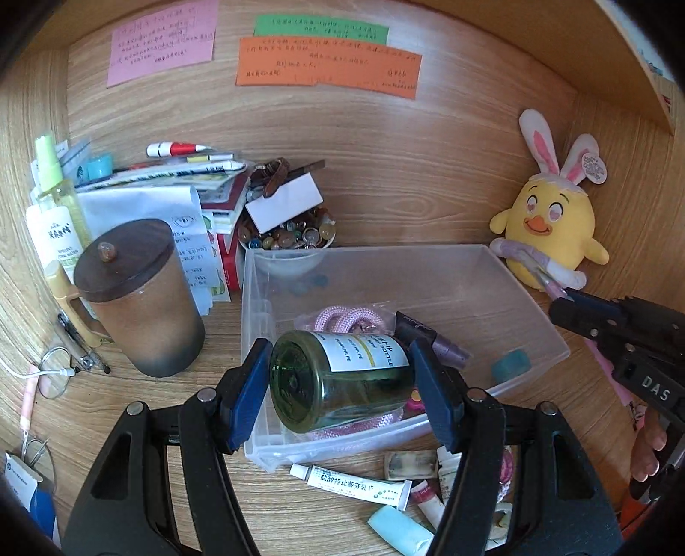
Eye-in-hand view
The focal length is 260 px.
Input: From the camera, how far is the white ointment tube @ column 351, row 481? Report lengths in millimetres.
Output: Approximately 137 millimetres.
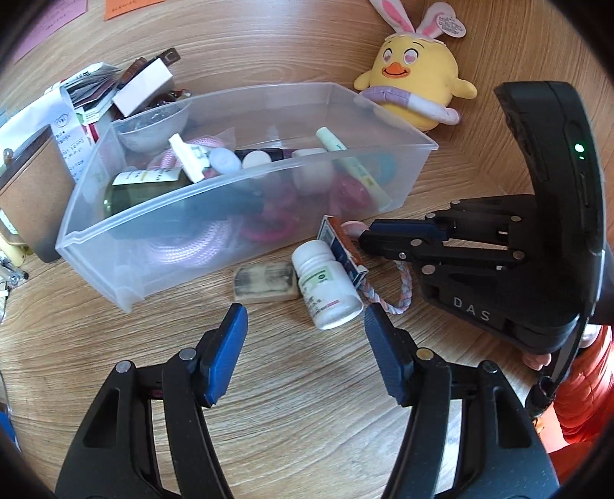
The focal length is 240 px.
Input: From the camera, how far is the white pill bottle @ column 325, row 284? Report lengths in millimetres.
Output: Approximately 125 millimetres.
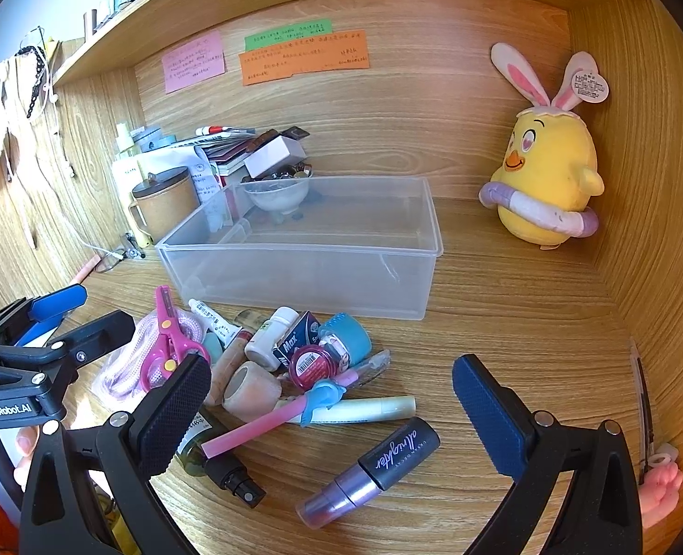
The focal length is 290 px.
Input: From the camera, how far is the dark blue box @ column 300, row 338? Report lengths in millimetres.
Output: Approximately 209 millimetres.
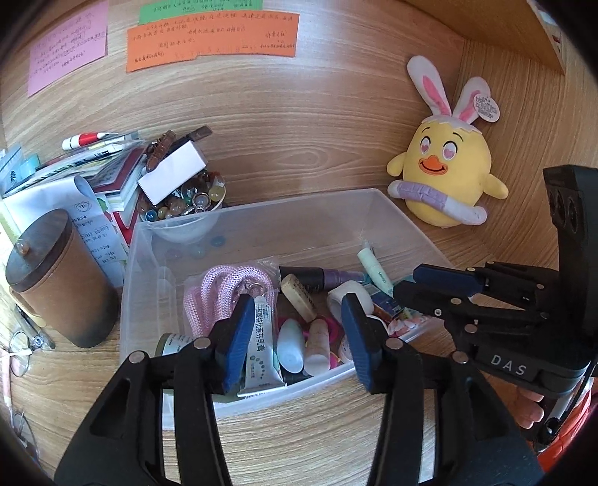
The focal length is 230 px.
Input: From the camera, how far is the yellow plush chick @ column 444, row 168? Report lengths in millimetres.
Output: Approximately 262 millimetres.
